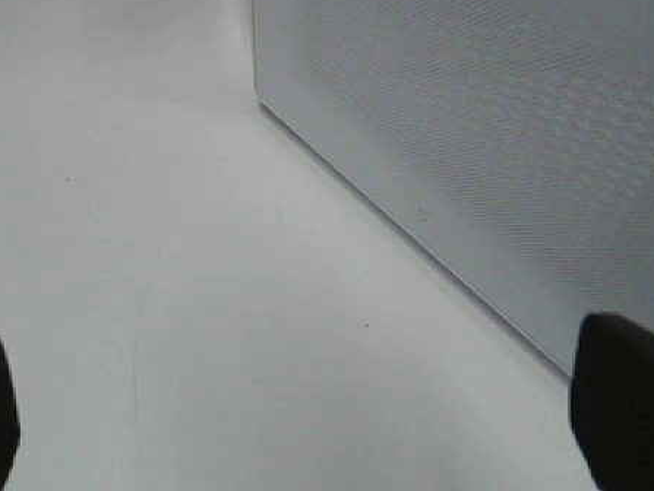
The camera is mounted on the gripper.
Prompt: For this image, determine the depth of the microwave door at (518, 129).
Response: Approx. 34.8 cm

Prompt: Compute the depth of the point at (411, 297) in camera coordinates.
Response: Approx. 44.9 cm

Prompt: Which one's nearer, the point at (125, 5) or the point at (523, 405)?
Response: The point at (523, 405)

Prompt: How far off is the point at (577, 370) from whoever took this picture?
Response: Approx. 12.5 cm

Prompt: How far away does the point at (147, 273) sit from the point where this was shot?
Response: Approx. 45.4 cm

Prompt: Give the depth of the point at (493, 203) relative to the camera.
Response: Approx. 38.9 cm

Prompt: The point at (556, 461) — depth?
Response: Approx. 38.6 cm

